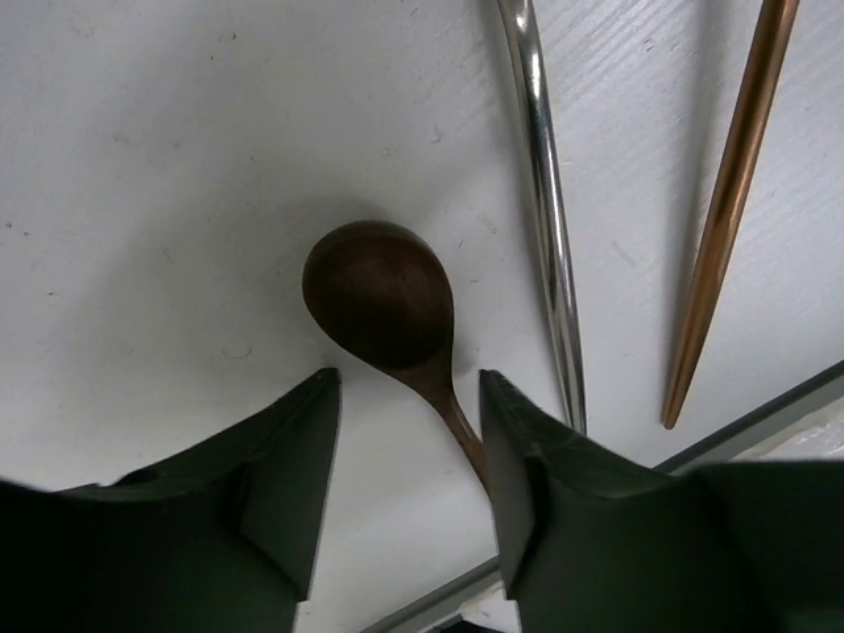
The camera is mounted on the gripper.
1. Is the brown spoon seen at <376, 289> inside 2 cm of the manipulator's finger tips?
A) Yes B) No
B
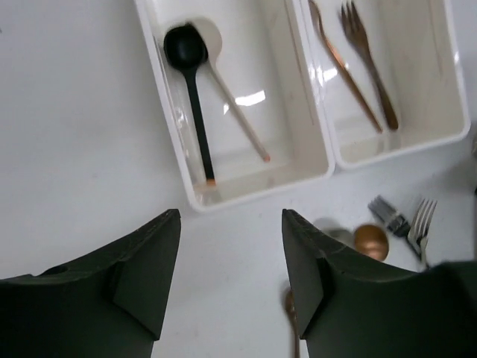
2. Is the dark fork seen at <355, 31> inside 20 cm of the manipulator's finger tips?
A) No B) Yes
A
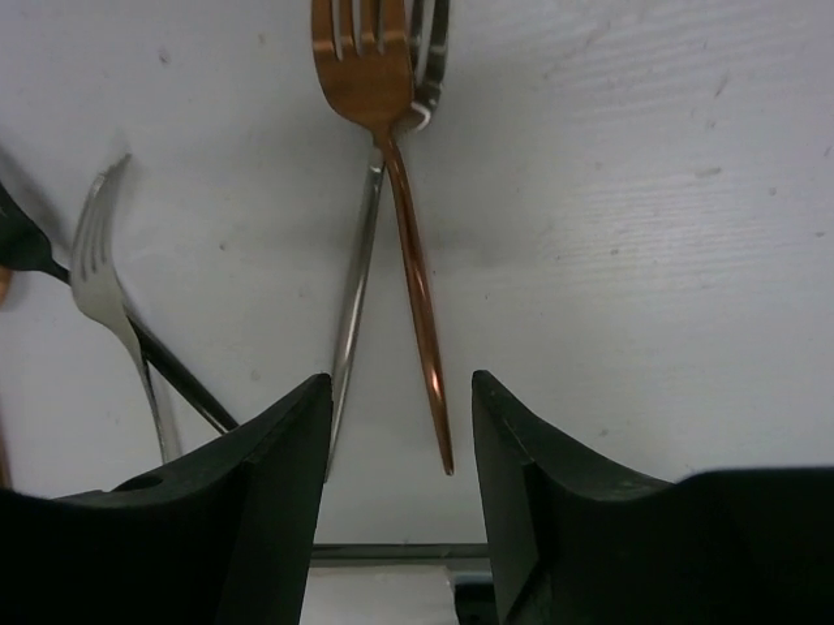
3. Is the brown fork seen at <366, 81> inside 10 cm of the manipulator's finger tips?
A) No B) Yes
B
